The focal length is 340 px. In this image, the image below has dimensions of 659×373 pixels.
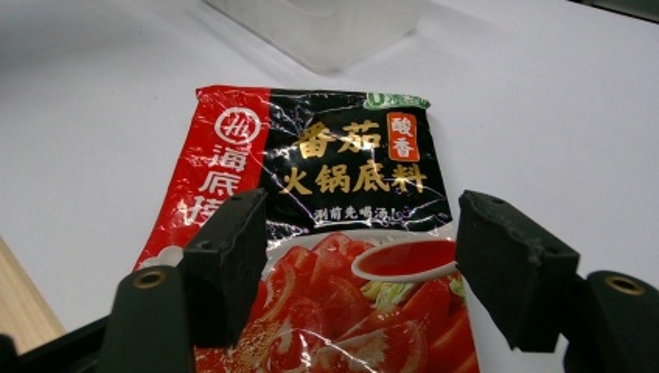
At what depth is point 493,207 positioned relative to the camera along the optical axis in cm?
8.6

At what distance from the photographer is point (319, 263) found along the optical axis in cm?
14.5

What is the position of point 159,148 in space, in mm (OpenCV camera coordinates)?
(-115, -26, 229)

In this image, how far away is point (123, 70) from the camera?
28.7 cm

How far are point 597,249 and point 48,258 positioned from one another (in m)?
0.291

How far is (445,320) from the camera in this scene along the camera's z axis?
12.8 centimetres

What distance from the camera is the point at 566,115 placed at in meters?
0.243

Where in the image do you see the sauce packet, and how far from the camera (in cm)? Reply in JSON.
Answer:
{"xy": [350, 179], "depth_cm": 17.4}

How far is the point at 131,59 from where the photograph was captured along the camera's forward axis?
11.70 inches

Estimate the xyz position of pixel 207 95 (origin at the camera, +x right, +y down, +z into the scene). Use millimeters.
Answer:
(-75, -56, 209)

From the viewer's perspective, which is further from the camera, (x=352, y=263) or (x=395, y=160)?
(x=395, y=160)

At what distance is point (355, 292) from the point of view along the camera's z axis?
0.432 feet

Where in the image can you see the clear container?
[327,24]

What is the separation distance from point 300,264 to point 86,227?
0.134 metres

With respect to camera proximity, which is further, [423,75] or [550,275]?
[423,75]

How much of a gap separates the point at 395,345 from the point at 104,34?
1.241 feet

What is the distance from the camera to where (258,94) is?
0.207 metres

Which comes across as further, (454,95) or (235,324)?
(454,95)

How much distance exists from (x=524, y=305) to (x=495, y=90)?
9.29 inches
